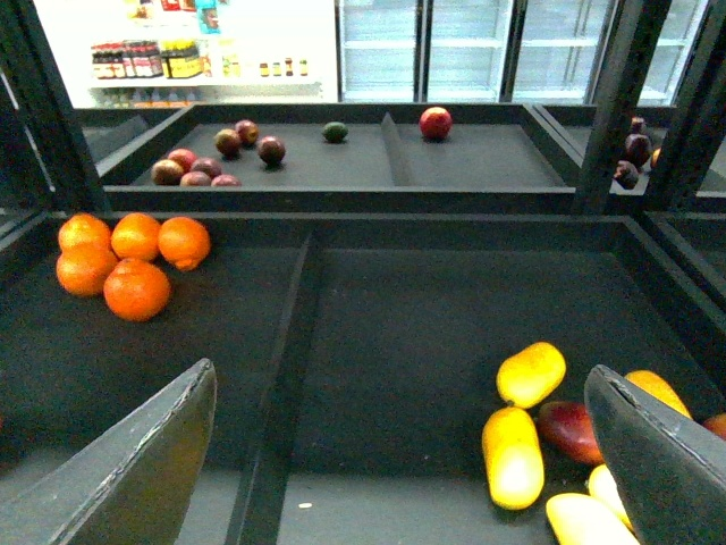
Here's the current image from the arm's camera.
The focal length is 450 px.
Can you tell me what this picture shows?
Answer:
It shows a store display of mostly empty dark bins holding a few oranges, some yellow and dark red fruit and some round purplish fruit, with shelves of bottles and glass-doored cabinets behind, and two gripper fingers in the foreground.
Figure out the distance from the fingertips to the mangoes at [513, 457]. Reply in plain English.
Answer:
Straight-line range from the fingertips to the mangoes at [513, 457]: 44.5 cm.
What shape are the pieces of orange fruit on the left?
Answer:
They are roughly round, like balls.
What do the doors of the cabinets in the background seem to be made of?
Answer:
They seem to be made of clear glass set in dark frames.
